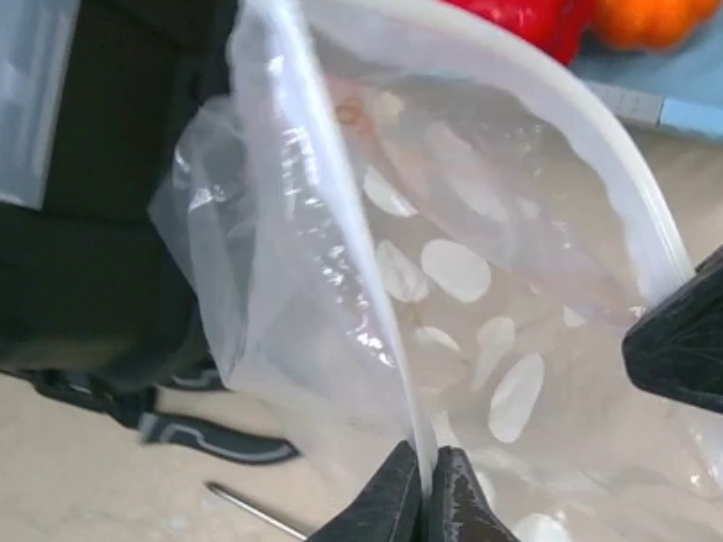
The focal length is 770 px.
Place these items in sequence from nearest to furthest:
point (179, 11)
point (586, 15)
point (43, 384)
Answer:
point (179, 11) < point (586, 15) < point (43, 384)

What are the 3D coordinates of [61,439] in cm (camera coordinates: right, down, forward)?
(-17.7, 10.2, 48.2)

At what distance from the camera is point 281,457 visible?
43.1 cm

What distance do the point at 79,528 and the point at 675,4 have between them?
436 millimetres

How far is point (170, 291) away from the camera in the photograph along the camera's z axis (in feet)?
1.074

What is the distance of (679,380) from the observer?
0.450 ft

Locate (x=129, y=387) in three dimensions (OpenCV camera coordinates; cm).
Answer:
(-9.8, 5.1, 34.5)

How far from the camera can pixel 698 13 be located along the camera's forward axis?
0.340 meters

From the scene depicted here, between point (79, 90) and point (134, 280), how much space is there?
0.075 metres

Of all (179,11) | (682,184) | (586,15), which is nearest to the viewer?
(179,11)

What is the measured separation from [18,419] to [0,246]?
27.5 centimetres

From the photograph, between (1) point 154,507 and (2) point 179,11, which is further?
(1) point 154,507

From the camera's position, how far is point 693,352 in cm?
13.4

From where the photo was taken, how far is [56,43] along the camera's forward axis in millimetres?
258

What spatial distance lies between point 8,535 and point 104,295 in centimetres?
27.5

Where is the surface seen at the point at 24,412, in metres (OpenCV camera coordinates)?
(-0.201, 0.087, 0.491)

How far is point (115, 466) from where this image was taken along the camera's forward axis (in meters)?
0.471

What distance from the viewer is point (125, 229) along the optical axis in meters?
0.301

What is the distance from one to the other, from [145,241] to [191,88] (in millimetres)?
63

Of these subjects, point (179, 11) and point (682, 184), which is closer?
point (179, 11)

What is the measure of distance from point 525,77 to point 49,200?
0.177m

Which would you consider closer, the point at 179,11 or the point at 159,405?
the point at 179,11

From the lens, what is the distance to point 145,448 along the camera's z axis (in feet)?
1.524
